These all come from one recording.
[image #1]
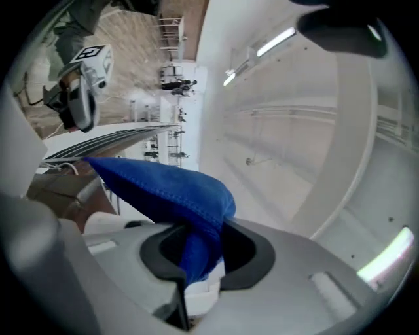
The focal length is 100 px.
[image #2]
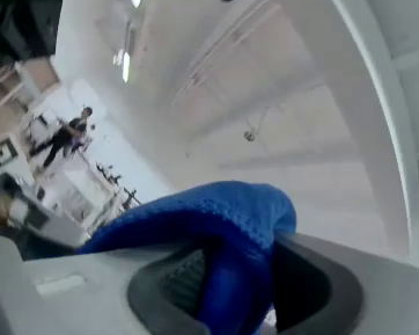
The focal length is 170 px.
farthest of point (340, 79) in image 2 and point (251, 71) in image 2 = point (251, 71) in image 2
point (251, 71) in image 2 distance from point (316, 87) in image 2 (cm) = 107
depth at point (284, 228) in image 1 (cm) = 180
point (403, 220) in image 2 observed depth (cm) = 81
